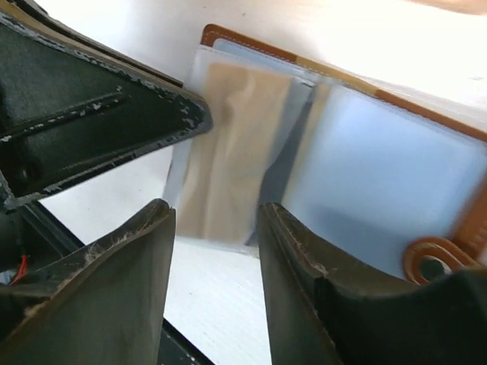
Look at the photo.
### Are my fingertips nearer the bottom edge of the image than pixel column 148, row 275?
No.

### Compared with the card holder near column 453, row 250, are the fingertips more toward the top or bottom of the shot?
Top.

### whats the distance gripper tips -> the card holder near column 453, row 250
0.089 m.

